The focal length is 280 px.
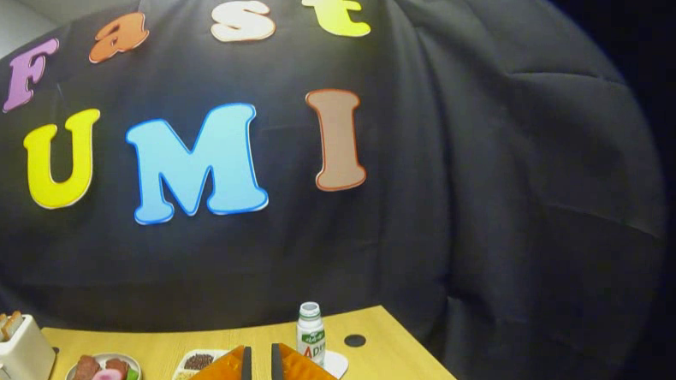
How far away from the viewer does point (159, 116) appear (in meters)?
0.639

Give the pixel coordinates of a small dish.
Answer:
(197, 363)

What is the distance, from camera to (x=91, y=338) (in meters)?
0.461

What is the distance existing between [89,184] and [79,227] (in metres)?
0.150

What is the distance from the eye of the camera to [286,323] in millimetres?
693

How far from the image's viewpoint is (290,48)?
784 millimetres

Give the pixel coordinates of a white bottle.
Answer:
(311, 333)

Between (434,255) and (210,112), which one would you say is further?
(434,255)

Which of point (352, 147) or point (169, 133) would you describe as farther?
point (352, 147)

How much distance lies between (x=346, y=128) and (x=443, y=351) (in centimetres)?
82.0

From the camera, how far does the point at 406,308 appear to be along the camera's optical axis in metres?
0.805

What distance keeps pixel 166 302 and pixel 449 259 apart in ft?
2.779

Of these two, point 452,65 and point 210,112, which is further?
point 452,65

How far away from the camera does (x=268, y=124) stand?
742 millimetres

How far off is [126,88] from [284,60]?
481 millimetres

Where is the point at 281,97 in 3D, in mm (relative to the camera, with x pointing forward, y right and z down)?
(759, -145, -310)

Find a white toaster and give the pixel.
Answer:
[17, 354]

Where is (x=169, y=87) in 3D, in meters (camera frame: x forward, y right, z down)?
(0.651, -0.445, -0.363)

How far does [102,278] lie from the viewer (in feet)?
1.806

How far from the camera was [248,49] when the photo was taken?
739 mm
